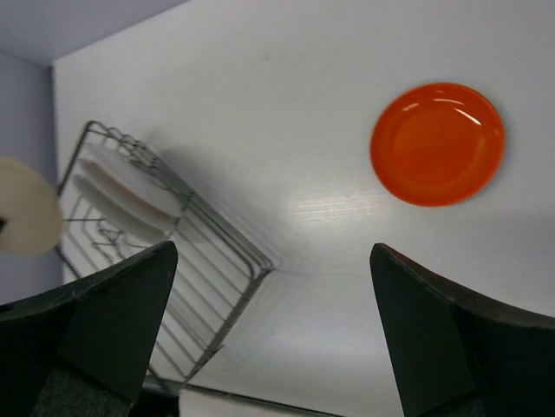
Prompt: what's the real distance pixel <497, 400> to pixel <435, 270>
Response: about 40.4 cm

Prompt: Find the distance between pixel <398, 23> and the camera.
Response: about 45.3 cm

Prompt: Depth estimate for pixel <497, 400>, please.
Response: about 6.3 cm

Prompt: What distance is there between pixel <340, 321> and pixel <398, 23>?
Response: about 42.0 cm

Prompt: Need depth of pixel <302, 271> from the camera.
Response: about 51.7 cm

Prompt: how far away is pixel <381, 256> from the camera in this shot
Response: about 13.1 cm

